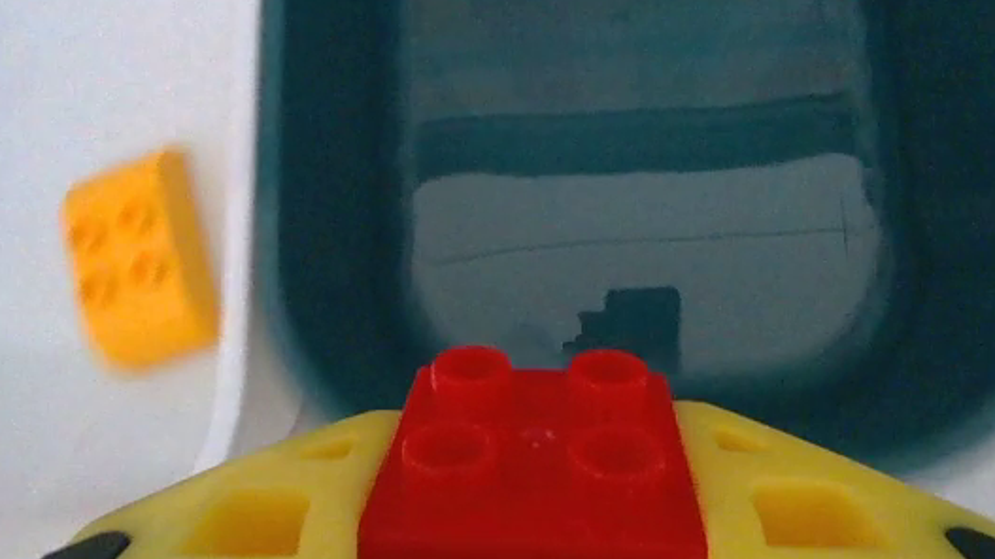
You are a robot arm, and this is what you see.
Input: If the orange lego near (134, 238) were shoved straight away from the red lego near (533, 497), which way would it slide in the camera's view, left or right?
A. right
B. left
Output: B. left
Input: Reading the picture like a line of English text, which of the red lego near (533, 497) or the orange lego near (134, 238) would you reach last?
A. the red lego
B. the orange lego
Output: A. the red lego
